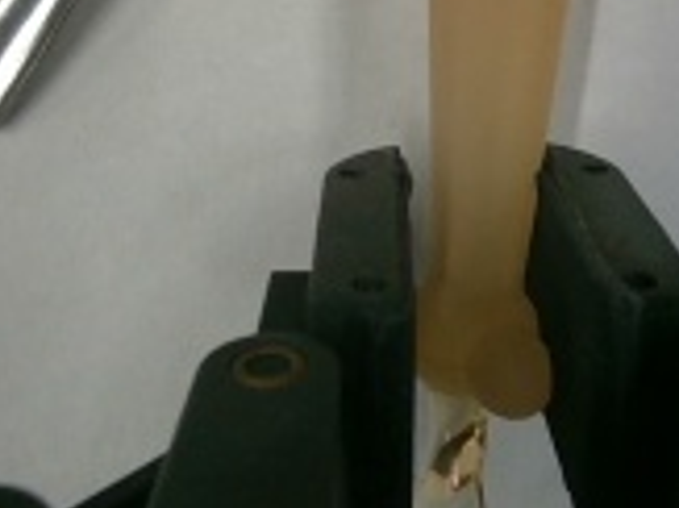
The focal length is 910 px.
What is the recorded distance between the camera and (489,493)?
0.331 ft

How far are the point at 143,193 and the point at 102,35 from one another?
0.071 feet

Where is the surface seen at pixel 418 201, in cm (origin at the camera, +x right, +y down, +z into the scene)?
(0.9, -0.6, 10.4)

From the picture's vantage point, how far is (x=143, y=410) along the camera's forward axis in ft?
0.401

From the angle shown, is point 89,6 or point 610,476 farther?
point 89,6

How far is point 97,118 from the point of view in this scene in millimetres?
120

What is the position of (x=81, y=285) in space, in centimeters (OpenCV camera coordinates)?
(-3.4, 0.4, 12.2)

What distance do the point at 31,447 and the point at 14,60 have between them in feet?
0.167

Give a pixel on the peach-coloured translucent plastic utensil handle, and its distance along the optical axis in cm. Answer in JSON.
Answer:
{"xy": [501, 10], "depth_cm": 8.7}

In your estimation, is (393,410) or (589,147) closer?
(393,410)

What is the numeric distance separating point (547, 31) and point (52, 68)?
67 mm

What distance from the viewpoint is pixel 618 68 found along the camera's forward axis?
0.115m

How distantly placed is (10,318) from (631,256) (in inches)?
3.25

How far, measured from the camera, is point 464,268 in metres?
0.091

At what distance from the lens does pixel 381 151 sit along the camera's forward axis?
116 millimetres

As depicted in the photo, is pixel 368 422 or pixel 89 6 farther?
pixel 89 6

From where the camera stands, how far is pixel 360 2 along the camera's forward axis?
117 millimetres

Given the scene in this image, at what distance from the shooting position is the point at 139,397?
0.122 meters
